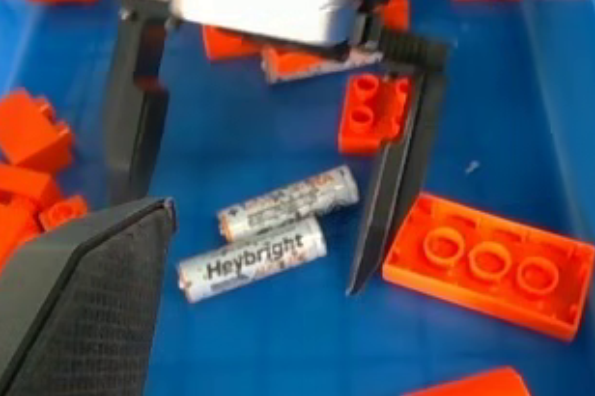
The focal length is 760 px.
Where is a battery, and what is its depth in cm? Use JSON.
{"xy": [207, 275], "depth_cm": 23.4}
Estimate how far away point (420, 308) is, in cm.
23.2
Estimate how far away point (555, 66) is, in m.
0.262
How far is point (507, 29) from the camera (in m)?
0.299
